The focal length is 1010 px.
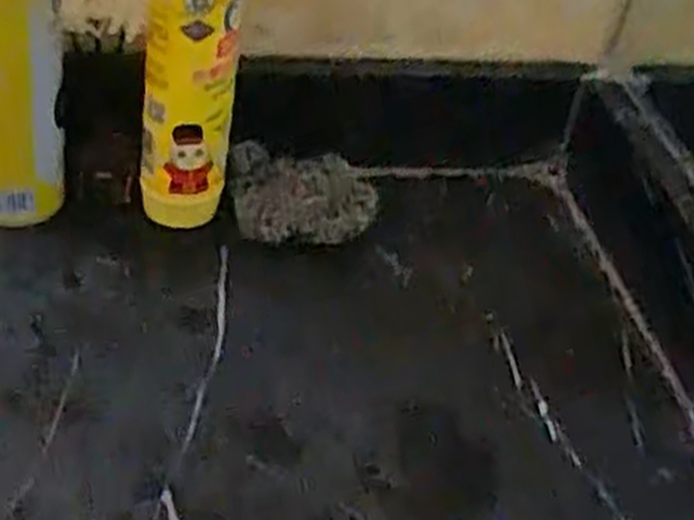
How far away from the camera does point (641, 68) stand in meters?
0.706

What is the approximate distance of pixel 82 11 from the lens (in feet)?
1.901

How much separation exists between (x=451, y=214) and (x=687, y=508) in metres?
0.258

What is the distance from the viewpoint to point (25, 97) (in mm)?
551

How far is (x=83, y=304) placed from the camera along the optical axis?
1.814 ft

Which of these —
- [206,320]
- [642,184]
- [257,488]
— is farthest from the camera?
[642,184]

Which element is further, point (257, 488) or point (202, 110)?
point (202, 110)

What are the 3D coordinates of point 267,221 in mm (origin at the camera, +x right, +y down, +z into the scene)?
(-51, -25, 640)

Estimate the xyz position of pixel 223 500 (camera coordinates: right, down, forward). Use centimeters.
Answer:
(-6.1, 11.6, 49.5)

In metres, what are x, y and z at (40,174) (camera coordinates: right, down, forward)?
(-0.190, -0.053, 0.608)

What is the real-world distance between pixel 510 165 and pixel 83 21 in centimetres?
31.8

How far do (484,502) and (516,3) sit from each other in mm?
328

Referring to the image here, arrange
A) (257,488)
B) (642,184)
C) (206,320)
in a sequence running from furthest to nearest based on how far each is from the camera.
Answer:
(642,184) → (206,320) → (257,488)

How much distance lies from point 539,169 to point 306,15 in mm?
202

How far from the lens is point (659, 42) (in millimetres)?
694

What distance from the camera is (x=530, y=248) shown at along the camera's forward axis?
0.649 metres

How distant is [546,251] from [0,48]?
0.348m

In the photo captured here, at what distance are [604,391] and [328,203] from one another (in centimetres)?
19.4

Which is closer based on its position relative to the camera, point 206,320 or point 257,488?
point 257,488

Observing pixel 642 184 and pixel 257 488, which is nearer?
pixel 257 488

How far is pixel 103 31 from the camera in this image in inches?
22.95

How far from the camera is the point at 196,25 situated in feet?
1.764

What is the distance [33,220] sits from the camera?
0.629 metres
